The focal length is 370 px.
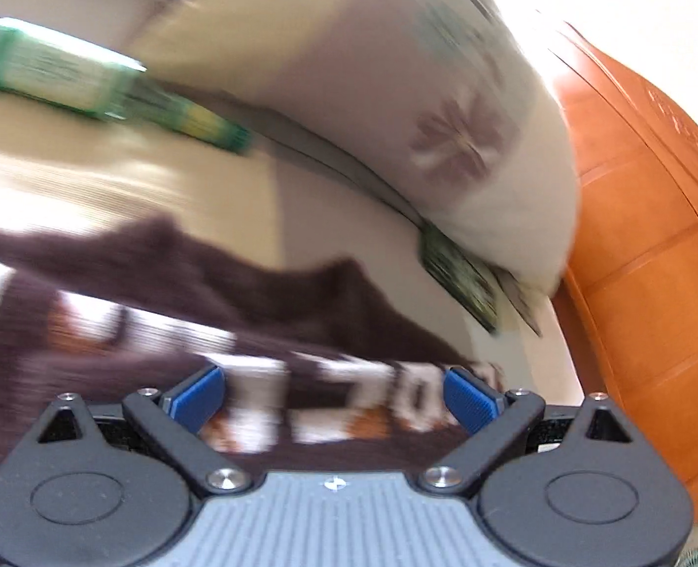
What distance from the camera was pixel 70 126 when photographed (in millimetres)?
163

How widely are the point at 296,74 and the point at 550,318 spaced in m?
0.662

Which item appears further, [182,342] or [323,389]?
[323,389]

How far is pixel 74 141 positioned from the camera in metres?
0.163

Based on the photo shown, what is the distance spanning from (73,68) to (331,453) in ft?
0.875

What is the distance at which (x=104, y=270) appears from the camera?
133 millimetres

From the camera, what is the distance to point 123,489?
0.051m

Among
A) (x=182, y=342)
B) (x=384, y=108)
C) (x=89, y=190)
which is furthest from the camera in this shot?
(x=384, y=108)

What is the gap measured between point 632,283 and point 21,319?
0.942m

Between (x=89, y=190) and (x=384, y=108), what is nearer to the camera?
(x=89, y=190)

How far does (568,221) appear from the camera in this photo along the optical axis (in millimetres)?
469

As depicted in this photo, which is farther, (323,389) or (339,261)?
(339,261)

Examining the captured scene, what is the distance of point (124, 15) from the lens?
0.246 m

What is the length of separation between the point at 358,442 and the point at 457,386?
76 mm

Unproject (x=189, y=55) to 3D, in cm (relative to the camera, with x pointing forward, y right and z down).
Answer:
(21.6, -11.7, -17.0)

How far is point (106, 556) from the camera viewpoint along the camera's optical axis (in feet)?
0.112

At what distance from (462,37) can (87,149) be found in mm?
318

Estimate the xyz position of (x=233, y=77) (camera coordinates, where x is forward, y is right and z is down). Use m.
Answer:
(0.239, -0.087, -0.158)

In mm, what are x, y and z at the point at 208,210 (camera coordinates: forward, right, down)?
(215, -88, -46)

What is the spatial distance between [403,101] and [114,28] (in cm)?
28.3

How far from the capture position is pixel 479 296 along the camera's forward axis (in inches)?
17.06

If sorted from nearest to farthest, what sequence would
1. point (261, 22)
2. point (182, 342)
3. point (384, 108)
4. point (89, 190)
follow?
point (182, 342) < point (89, 190) < point (261, 22) < point (384, 108)

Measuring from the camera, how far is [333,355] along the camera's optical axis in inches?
7.39
